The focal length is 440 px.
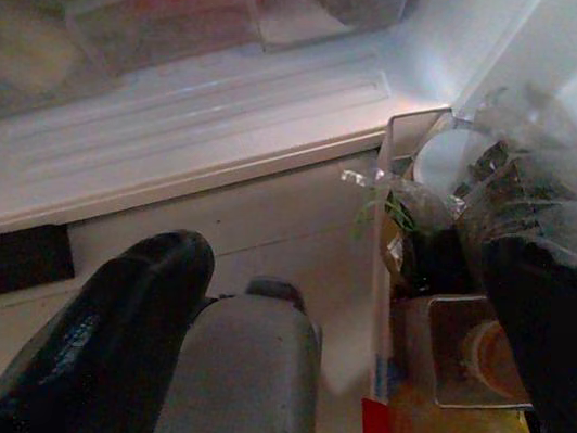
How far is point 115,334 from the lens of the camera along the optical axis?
0.213 ft

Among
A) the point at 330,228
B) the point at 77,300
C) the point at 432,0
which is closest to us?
the point at 77,300

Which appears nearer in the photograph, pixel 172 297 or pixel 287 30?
pixel 172 297

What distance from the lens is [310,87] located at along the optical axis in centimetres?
49.0

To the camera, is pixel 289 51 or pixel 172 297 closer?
pixel 172 297

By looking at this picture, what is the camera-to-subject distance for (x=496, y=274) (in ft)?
0.315

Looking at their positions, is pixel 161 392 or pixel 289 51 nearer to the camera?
pixel 161 392

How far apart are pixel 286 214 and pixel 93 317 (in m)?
0.482

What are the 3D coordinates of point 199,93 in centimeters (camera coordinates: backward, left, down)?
(-48.9, 9.9, -13.6)

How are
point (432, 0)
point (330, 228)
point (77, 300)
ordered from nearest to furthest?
point (77, 300)
point (432, 0)
point (330, 228)

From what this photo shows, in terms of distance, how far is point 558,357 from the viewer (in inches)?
2.93

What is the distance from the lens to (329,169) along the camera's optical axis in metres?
0.550

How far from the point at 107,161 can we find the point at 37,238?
13.6 cm

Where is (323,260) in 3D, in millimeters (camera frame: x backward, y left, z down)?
(-536, -44, 55)

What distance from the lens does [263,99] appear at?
1.601 feet

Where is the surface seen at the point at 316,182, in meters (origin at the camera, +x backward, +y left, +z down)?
(-0.549, -0.035, -0.042)

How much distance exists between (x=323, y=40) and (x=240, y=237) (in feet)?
0.823

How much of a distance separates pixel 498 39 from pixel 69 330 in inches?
14.84

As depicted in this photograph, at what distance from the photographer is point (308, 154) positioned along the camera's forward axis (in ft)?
1.732

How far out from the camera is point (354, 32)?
0.489m

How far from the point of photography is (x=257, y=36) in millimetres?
494

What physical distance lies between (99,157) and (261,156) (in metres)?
0.183

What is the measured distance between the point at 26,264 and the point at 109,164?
0.165 metres
